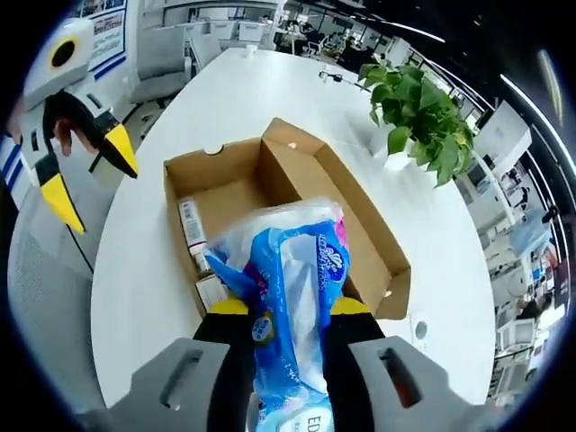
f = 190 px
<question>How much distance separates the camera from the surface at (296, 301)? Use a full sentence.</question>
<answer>The camera is separated from the surface at (296, 301) by 7.3 centimetres.</answer>
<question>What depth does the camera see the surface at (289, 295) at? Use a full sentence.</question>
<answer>Seen from the camera, the surface at (289, 295) lies at a depth of 7.4 centimetres.</answer>
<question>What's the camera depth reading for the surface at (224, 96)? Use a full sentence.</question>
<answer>Relative to the camera, the surface at (224, 96) sits at a depth of 49.3 centimetres.</answer>
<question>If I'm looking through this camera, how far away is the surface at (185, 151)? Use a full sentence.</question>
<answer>The surface at (185, 151) lies at roughly 34.3 centimetres from the camera.</answer>
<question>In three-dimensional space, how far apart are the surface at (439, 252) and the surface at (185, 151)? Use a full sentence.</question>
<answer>The direct distance between the surface at (439, 252) and the surface at (185, 151) works out to 65.8 centimetres.</answer>
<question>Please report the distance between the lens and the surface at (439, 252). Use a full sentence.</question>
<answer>From the lens, the surface at (439, 252) is about 37.7 centimetres away.</answer>
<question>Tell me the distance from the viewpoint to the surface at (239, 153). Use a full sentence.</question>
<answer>From where the picture was taken, the surface at (239, 153) is about 27.3 centimetres away.</answer>
